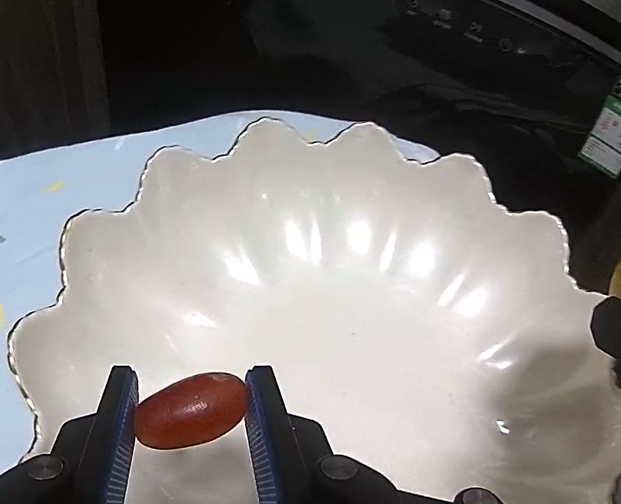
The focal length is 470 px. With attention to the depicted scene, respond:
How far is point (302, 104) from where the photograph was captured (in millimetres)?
474

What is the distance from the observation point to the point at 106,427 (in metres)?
0.082

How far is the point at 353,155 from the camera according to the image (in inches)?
10.74

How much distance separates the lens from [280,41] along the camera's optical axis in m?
0.431

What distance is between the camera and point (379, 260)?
27.8 cm

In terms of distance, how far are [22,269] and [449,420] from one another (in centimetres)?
25.9

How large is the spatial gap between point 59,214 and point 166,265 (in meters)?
0.107

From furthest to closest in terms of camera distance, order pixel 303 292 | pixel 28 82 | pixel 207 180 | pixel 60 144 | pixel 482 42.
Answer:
pixel 60 144, pixel 28 82, pixel 482 42, pixel 303 292, pixel 207 180

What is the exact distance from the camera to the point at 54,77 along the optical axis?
1.694 feet

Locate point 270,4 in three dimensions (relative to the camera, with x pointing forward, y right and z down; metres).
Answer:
(0.406, -0.027, -0.236)

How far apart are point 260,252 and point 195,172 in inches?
2.29

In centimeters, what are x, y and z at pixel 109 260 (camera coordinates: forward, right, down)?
(20.4, -9.3, 0.4)

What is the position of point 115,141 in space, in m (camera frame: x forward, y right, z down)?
(0.331, -0.146, -0.086)

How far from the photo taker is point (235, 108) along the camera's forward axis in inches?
20.22

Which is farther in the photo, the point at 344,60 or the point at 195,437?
the point at 344,60

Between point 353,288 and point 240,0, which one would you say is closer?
point 353,288

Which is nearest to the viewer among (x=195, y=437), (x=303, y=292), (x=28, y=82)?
(x=195, y=437)

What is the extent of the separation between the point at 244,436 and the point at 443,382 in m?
0.111

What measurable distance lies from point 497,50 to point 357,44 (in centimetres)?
12.9

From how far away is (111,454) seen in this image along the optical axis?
75 millimetres

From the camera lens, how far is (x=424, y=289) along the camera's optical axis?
0.899ft

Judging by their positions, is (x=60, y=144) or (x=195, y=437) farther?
(x=60, y=144)

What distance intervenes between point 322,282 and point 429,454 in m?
0.113
